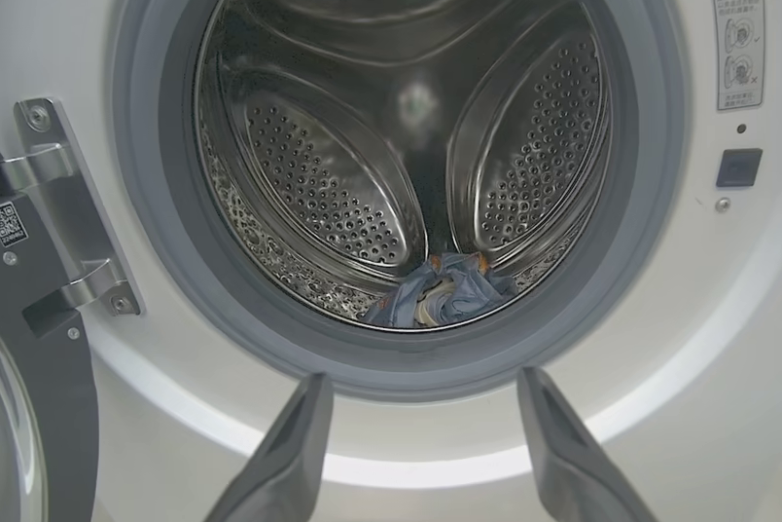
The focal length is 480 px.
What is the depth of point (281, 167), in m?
0.638
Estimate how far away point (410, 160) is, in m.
0.615
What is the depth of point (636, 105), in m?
0.269
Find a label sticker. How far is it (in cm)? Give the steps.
Position in the image: (740, 59)
Edges: (716, 33), (764, 30)
Size in the image = √((764 − 716)² + (33 − 30)²) = 48 px
Physical size ≈ 2.5 cm
Depth = focal length × physical size / size in the image = 480 × 2.5 / 48 = 25.0 cm
